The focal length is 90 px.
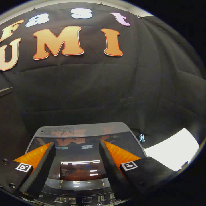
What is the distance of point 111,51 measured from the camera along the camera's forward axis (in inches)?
24.69

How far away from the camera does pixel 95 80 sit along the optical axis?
26.69 inches

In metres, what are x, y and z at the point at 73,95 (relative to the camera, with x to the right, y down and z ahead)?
(-0.218, -0.069, 0.671)

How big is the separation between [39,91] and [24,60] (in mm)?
330

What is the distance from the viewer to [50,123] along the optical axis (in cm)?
70.2

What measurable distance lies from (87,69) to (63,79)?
0.632 ft

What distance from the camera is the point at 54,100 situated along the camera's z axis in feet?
2.10

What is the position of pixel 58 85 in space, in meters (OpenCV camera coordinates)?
(-0.318, -0.154, 0.605)

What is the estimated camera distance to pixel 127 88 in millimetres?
789

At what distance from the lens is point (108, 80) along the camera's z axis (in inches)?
27.93

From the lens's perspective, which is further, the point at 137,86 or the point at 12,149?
the point at 137,86

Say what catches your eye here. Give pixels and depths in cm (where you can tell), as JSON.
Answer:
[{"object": "control panel", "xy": [86, 199]}, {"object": "washing machine", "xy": [80, 130]}, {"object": "small pale blue clip", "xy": [142, 137], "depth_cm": 114.6}]

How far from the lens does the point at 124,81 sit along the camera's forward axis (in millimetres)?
757

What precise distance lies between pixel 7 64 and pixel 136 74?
1.14 meters

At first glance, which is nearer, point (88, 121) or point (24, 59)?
point (24, 59)

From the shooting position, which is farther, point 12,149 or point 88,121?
point 88,121

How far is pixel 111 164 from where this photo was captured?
0.268 feet

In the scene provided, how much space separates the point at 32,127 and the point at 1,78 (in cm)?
64.2
